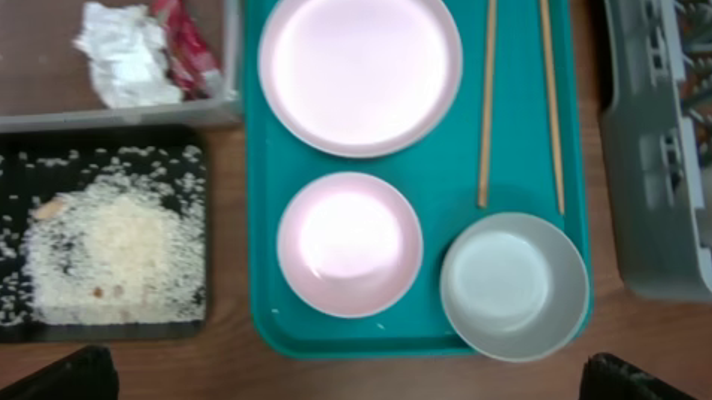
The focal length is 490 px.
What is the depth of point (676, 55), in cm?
35.6
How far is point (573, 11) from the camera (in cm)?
46.8
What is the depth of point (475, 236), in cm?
42.8
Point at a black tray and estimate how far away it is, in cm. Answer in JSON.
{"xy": [23, 187], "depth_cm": 46.7}
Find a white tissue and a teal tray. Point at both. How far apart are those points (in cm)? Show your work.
White tissue: pixel (121, 41), depth ≈ 42.7 cm
Teal tray: pixel (430, 170), depth ≈ 45.4 cm
Offset across the image ≈ 30.0 cm
Depth offset = 45.4 - 42.7 = 2.7 cm
Distance = sqrt(offset across the image^2 + depth offset^2) = sqrt(30.0^2 + 2.7^2) = 30.1 cm
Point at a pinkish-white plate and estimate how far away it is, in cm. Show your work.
Location: (351, 232)
Opposite edges: (350, 172), (350, 317)
Size in the image = 317 - 172 = 145 px
Physical size ≈ 12.4 cm
Depth = focal length * physical size / size in the image = 490 * 12.4 / 145 = 41.9 cm
